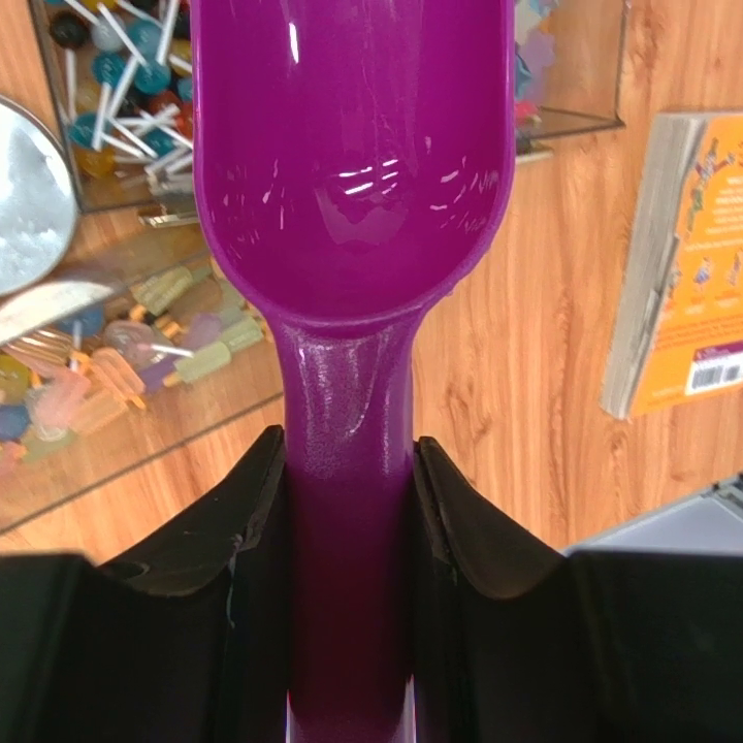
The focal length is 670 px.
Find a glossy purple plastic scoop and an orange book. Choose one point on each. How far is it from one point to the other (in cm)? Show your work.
Glossy purple plastic scoop: at (353, 89), depth ≈ 11.9 cm
Orange book: at (730, 161), depth ≈ 39.8 cm
Offset across the image ≈ 23.8 cm
Depth offset = 39.8 - 11.9 = 27.9 cm
Straight-line distance = √(offset across the image² + depth offset²) = √(23.8² + 27.9²) = 36.7 cm
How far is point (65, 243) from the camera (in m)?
0.29
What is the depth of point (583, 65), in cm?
35.6
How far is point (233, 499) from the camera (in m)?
0.10
